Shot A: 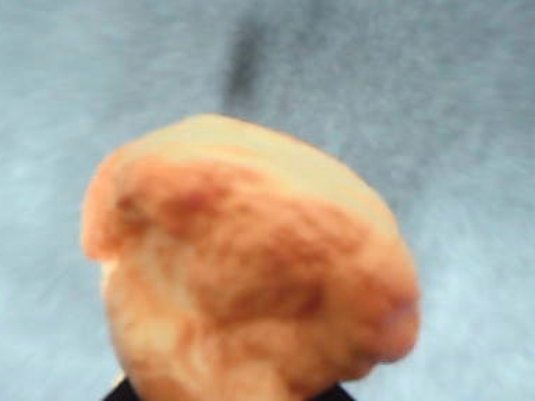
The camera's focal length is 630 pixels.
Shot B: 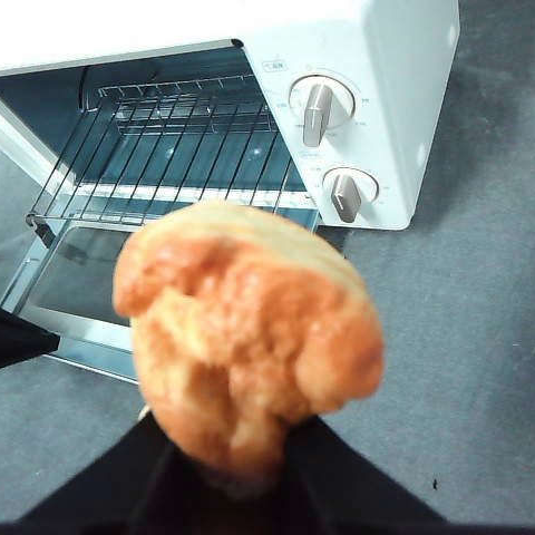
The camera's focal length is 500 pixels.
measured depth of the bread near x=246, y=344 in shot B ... 7.8 centimeters
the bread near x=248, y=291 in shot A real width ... 4.5 centimeters
